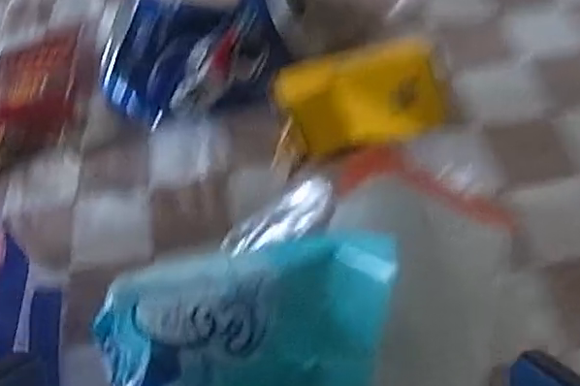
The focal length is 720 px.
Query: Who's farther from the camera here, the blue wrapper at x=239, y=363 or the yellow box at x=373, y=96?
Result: It's the yellow box.
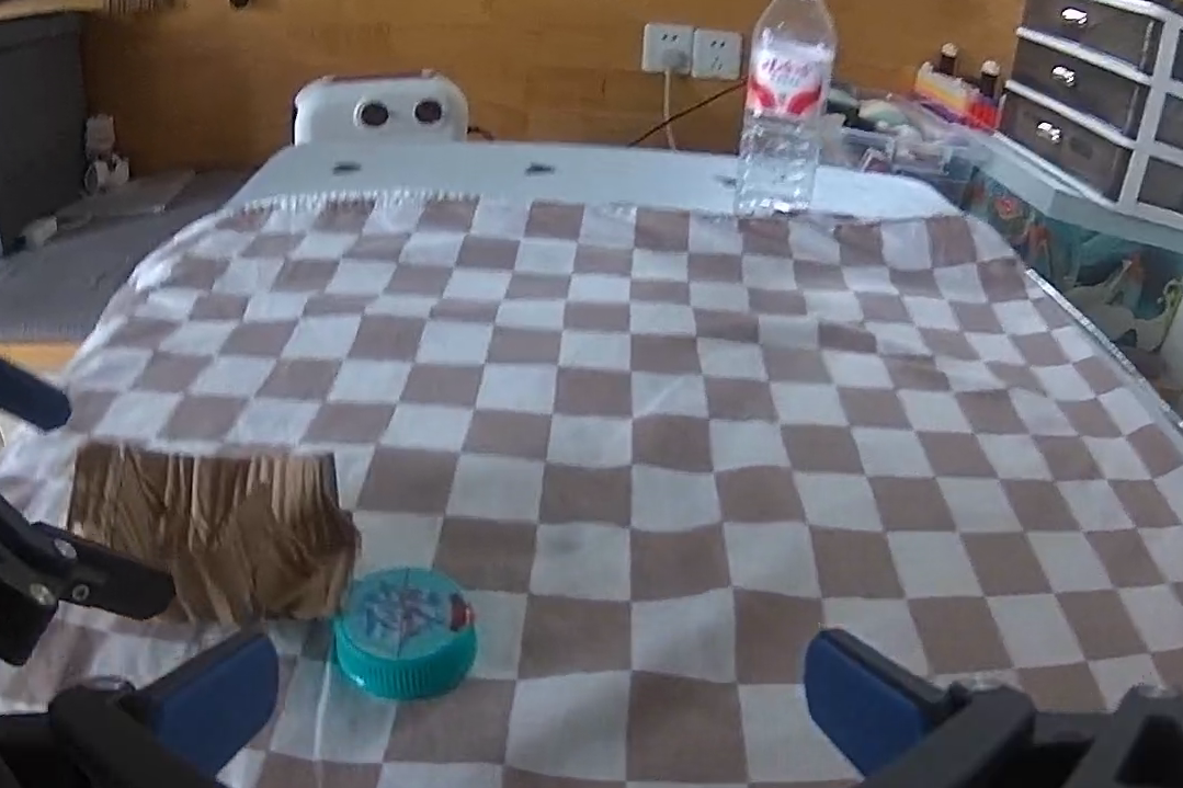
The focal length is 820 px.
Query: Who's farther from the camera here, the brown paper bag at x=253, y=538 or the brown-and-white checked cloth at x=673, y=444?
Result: It's the brown-and-white checked cloth.
